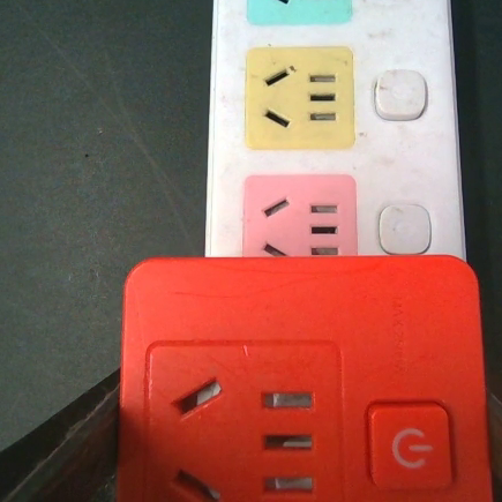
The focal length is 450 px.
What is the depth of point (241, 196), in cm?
13.6
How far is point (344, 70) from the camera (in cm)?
14.0
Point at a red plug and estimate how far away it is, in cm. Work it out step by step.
Position in the image: (294, 380)
Edges: (121, 379), (482, 379)
Apparent size = 482 - 121 = 361 px
True size: about 5.7 cm
Depth = focal length * true size / apparent size = 450 * 5.7 / 361 = 7.1 cm
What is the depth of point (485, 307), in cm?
15.7
